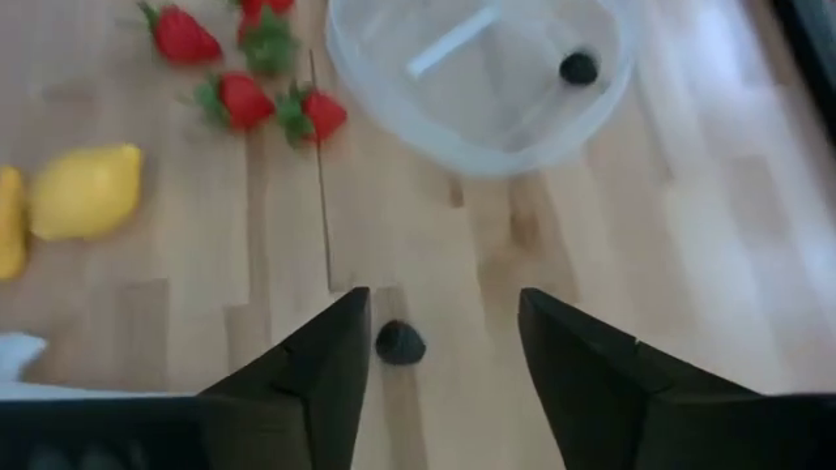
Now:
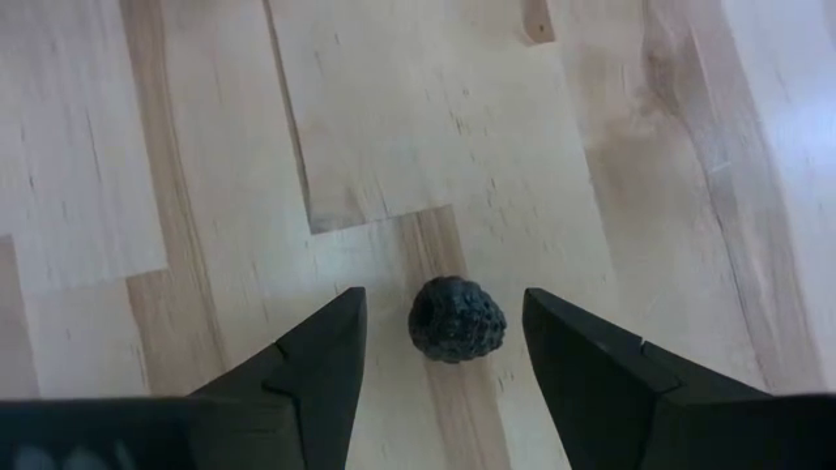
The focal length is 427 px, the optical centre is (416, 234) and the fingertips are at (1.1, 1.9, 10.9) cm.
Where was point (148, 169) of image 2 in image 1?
[246, 250]
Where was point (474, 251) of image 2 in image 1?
[414, 309]
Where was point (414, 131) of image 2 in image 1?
[389, 245]
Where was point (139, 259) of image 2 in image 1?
[234, 297]
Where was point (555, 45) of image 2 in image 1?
[465, 208]
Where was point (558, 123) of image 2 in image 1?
[463, 248]
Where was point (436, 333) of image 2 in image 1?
[389, 345]
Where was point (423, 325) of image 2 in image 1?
[383, 342]
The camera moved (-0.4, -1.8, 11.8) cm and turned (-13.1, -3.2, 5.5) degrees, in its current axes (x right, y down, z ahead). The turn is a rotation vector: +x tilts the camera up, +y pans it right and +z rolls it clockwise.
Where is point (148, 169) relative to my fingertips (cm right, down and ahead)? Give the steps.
Same point in image 1: (246, 250)
Lens distortion: small
Corrected for the turn = (246, 250) rotated by (13.1, 3.2, -5.5) degrees = (269, 167)
Shift in x = 269 - 148 = 121 px
Pixels from centre = 269 - 416 = -147 px
Depth = (focal length · move right - pixels from centre · move ahead) / shift = (427 · (-0.4) - (-147) · 11.8) / 121 = (-170.8 - (-1734.6)) / 121 = 1563.8 / 121 = 12.9 cm
Right of the camera = (x - centre x) · depth / focal length = (148 - 416) · 12.9 / 427 = -8.1 cm
Down from the camera = (y - centre y) · depth / focal length = (169 - 234) · 12.9 / 427 = -2.0 cm
From the fingertips = (right, down, depth) - fingertips = (-8.1, -2.0, 12.9) - (1.1, 1.9, 10.9) = (-9.2, -3.9, 2.0) cm
Would the fingertips close on that exact spot? no
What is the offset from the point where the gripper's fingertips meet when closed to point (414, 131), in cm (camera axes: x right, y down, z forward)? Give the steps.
Same point in image 1: (389, 245)
Lens distortion: small, but there's too little parallax to triangulate reliably
Estimated depth ≈ 13.1 cm
Right of the camera = (x - centre x) · depth / focal length = (414 - 416) · 13.1 / 427 = -0.1 cm
Down from the camera = (y - centre y) · depth / focal length = (131 - 234) · 13.1 / 427 = -3.2 cm
From the fingertips = (right, down, depth) - fingertips = (-0.1, -3.2, 13.1) - (1.1, 1.9, 10.9) = (-1.2, -5.1, 2.2) cm
Would the fingertips close on that exact spot? no
